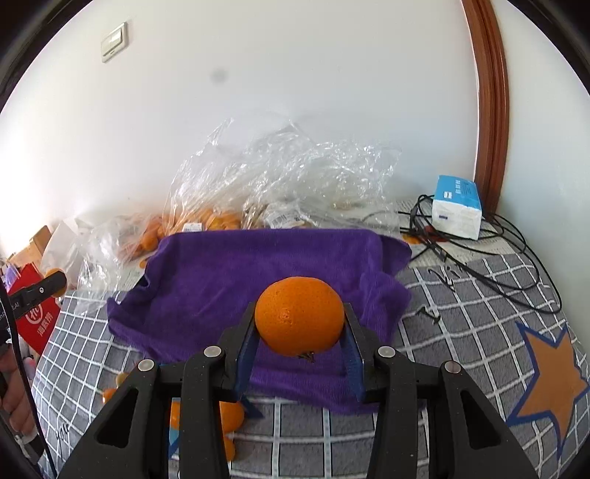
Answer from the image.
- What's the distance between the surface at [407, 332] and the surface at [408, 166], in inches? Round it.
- 14 in
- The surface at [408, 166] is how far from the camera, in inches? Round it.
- 16 in
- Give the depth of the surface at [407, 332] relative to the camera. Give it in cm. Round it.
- 20 cm
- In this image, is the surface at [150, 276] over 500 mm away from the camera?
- No
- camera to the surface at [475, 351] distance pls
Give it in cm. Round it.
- 16 cm
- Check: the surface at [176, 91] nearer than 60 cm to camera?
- Yes
